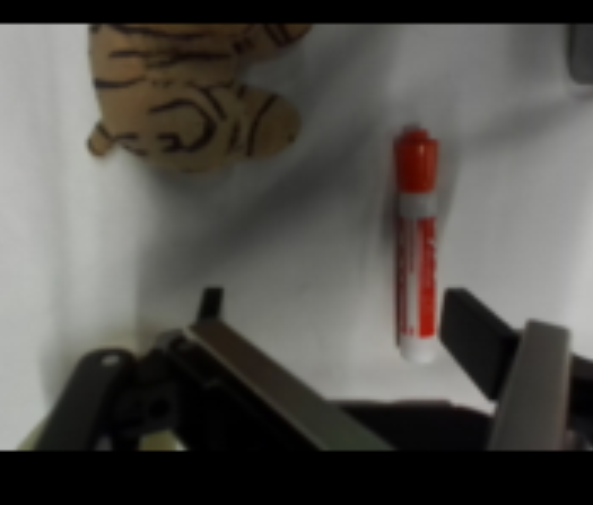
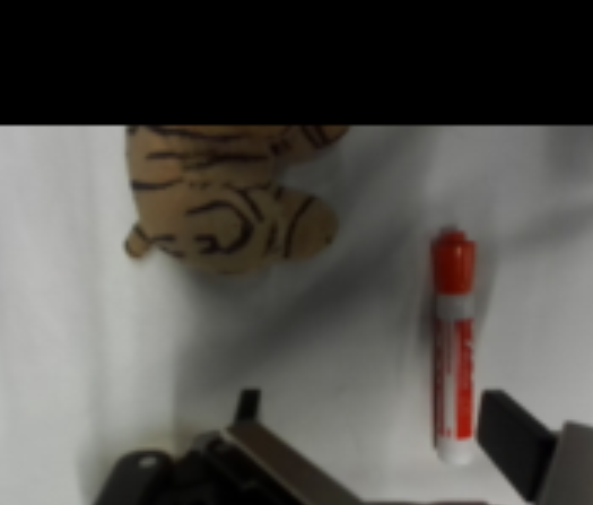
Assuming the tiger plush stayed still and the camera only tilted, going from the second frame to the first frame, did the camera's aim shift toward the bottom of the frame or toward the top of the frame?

Toward the bottom of the frame

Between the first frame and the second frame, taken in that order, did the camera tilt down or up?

Up

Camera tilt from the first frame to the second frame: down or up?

Up

